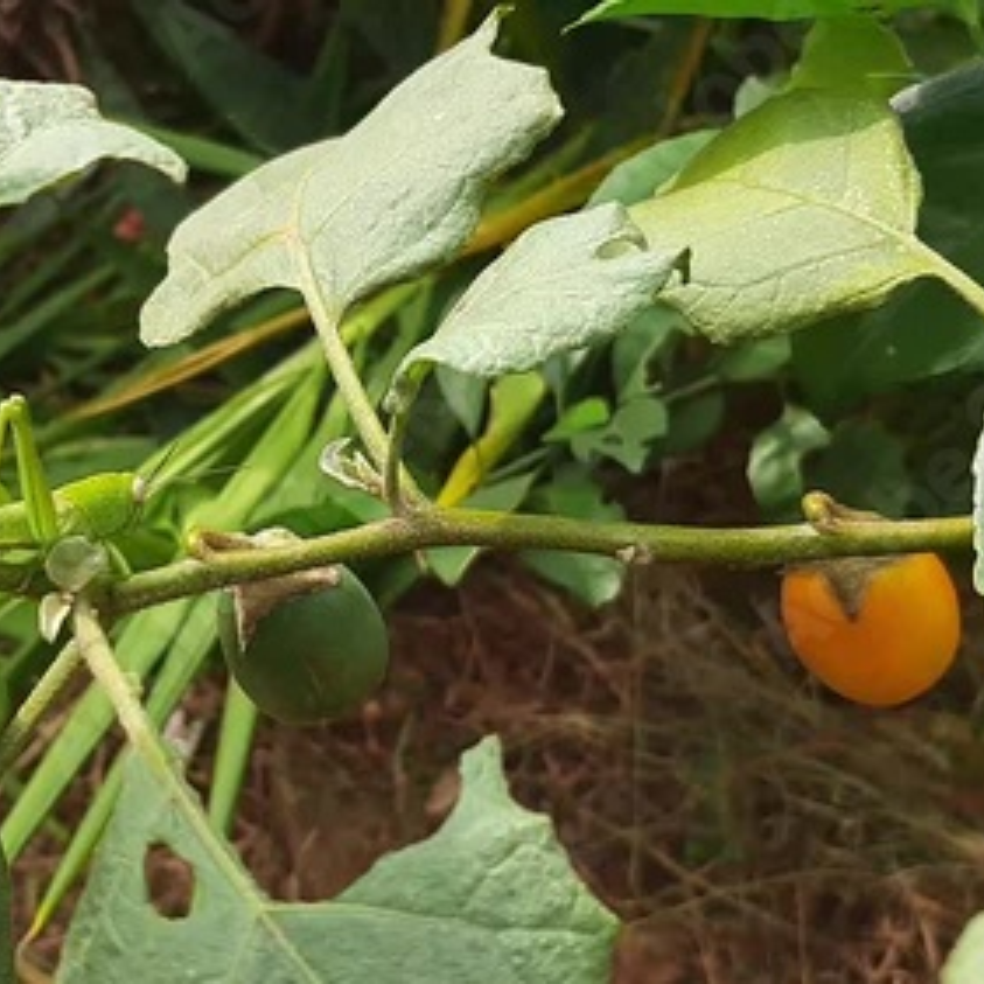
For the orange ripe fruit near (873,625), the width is 2cm.
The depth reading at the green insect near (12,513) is 43cm.
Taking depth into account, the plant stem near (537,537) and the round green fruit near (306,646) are 4cm apart.
